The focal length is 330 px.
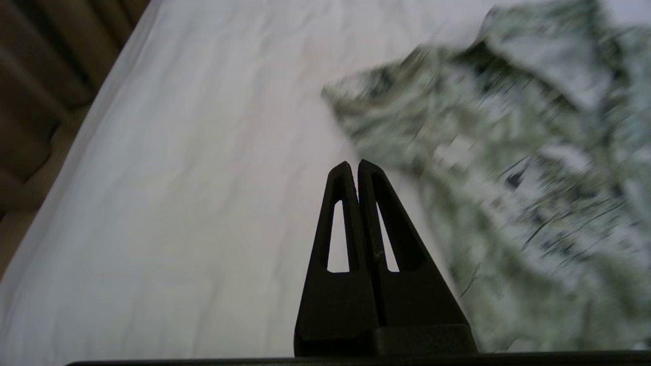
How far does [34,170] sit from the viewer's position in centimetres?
109.2

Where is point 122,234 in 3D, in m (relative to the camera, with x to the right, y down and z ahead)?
(-0.200, 0.047, 0.324)

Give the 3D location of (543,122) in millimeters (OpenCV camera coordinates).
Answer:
(273, -81, 411)

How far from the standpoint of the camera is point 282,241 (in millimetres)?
328

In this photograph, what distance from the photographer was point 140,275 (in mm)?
303

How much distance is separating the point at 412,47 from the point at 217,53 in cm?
30.1

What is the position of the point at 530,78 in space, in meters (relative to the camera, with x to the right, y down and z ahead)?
(0.267, -0.142, 0.429)

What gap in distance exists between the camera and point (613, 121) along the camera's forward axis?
1.286 ft

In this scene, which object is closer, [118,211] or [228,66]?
[118,211]

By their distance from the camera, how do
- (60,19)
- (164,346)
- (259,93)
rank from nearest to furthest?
(164,346) < (259,93) < (60,19)

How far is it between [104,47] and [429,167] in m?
1.358

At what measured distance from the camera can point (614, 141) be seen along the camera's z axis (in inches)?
14.84

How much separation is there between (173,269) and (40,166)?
1.164 m

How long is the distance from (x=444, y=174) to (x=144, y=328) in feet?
1.043

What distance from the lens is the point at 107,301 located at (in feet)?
0.952

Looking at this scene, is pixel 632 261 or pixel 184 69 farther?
pixel 184 69

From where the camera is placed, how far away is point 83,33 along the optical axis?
1160 mm

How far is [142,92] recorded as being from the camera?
0.435 metres

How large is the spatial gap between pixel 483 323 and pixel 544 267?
8.0 centimetres

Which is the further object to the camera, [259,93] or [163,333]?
[259,93]

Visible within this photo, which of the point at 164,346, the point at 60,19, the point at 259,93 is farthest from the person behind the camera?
the point at 60,19

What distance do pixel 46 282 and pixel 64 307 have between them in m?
0.034

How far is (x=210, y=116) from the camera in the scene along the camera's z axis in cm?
41.7
